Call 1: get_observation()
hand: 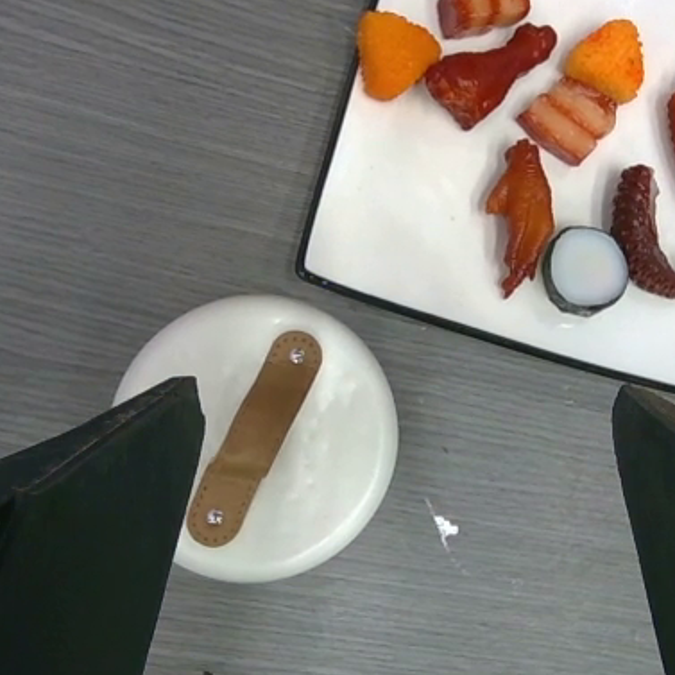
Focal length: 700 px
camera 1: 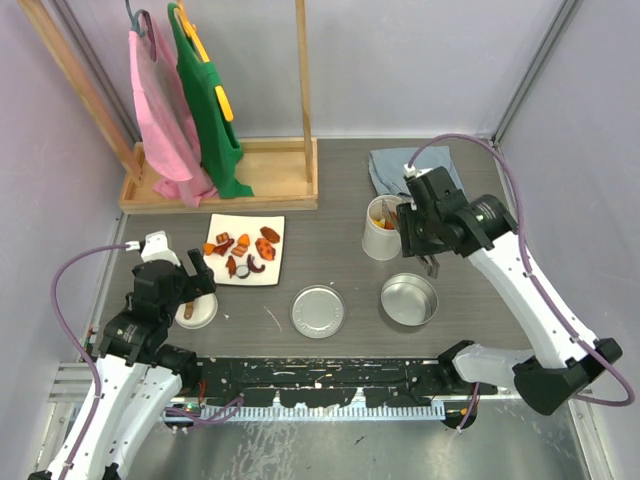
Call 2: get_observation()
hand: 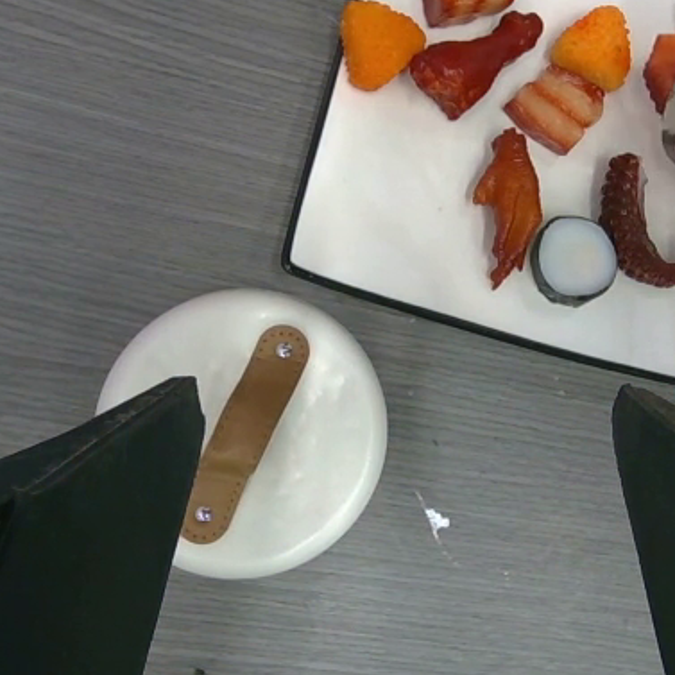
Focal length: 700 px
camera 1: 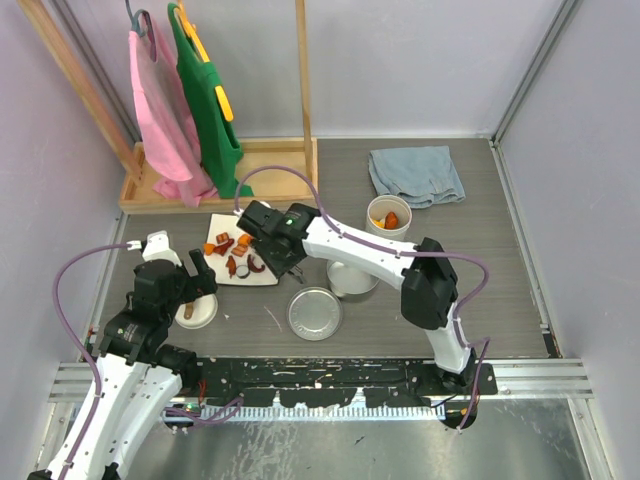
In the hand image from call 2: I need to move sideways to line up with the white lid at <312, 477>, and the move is 3.6 cm left.
